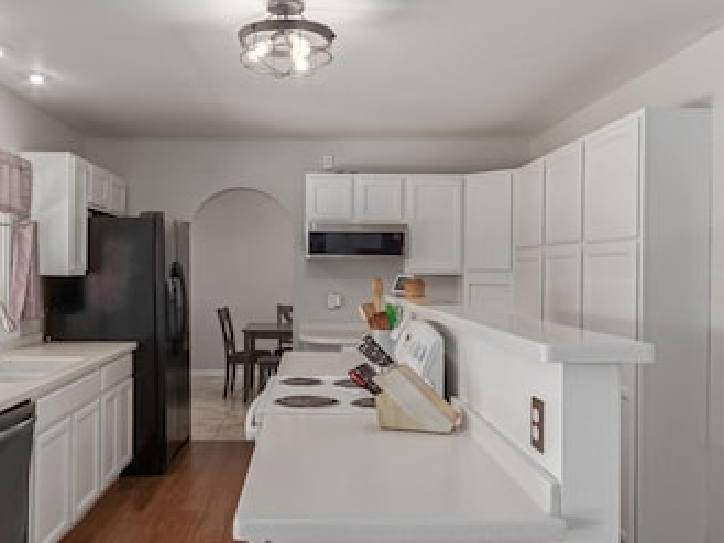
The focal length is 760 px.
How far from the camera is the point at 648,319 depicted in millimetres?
3340

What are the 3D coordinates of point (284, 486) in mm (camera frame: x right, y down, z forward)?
(-173, 485, 1683)

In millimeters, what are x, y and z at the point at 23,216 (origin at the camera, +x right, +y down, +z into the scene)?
(-1988, -320, 4405)

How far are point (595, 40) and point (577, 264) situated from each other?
3.77 ft

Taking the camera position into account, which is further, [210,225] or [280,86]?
[210,225]

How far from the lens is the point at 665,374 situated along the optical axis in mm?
3397

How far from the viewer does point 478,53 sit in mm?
3895

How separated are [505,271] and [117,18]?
352cm

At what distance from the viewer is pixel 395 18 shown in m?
3.33

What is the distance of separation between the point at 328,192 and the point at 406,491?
4493mm

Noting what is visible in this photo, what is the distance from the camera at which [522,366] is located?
1.85 meters

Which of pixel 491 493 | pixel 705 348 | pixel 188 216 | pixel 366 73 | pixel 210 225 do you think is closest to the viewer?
pixel 491 493

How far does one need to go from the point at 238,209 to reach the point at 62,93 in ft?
17.5

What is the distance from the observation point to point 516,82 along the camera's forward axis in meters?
4.49

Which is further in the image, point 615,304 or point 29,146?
point 29,146

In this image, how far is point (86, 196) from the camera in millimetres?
4875

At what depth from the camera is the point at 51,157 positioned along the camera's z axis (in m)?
4.58

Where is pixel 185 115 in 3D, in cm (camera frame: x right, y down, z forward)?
(-124, -110, 534)

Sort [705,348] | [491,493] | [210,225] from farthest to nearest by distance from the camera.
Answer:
[210,225] → [705,348] → [491,493]

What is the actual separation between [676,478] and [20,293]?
3.56m

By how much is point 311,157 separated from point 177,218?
1.25 meters

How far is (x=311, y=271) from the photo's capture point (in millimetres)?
6408

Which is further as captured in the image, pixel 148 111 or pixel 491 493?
pixel 148 111
